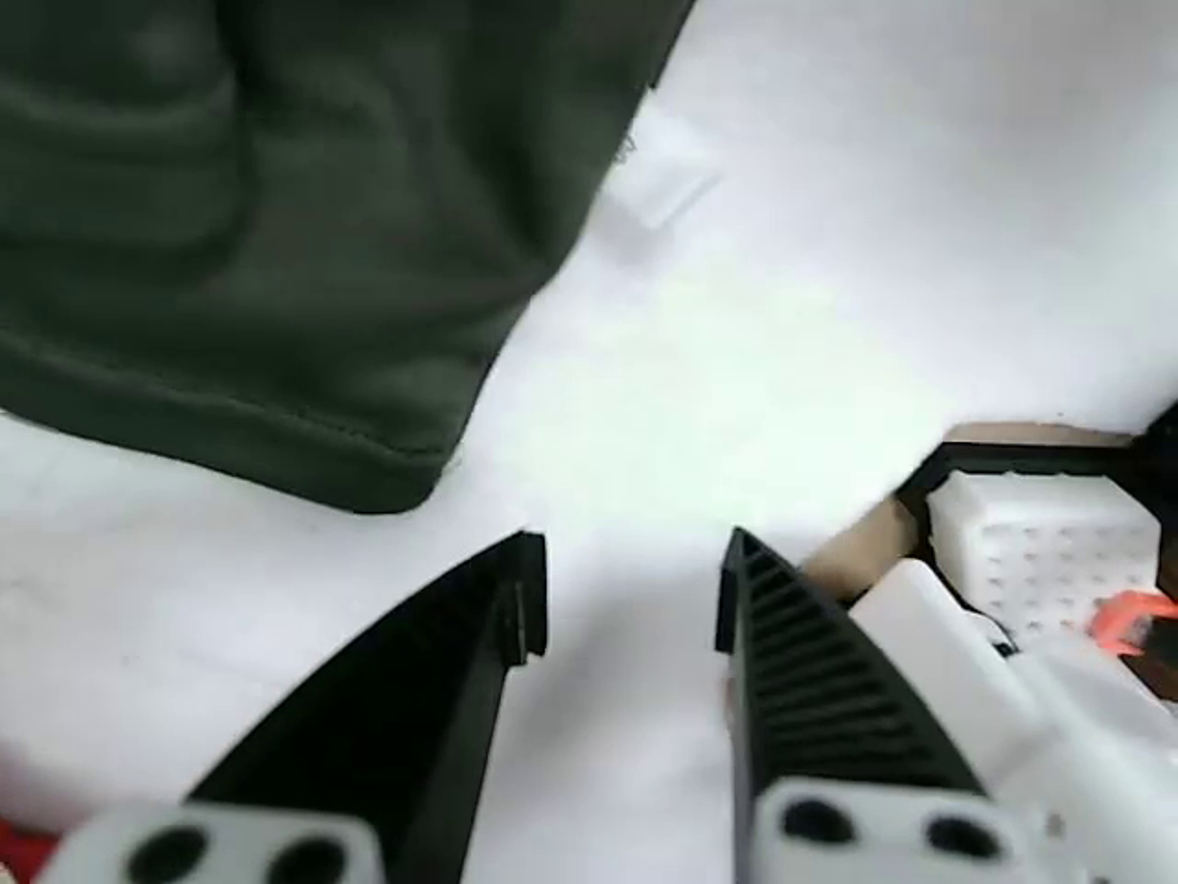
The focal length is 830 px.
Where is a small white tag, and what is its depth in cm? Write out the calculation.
Pixel: (665, 164)
Endpoints: (622, 205), (689, 129)
Apparent size = sqrt((689 - 622)^2 + (205 - 129)^2) = 101 px
Actual size ≈ 1.7 cm
Distance from the camera = focal length * actual size / apparent size = 830 * 1.7 / 101 = 14.0 cm
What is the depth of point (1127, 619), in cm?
21.3
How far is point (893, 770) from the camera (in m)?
0.082
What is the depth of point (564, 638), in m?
0.204
